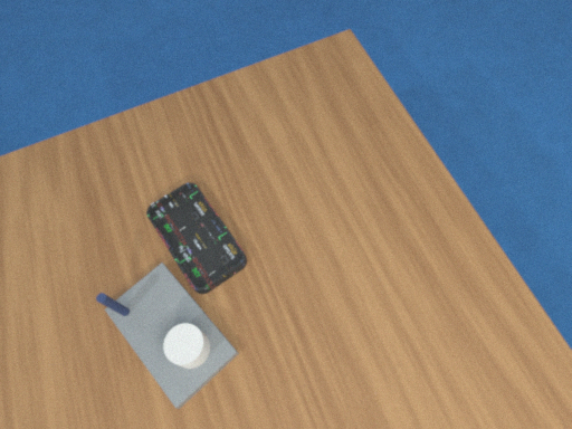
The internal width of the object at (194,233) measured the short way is 2 inches.
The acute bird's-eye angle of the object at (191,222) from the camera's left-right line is 55°.
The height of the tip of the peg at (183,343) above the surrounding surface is 1 inch.
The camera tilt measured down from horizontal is 64°.
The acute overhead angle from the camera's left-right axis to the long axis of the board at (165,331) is 48°.
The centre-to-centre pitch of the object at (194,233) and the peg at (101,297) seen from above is 3 inches.
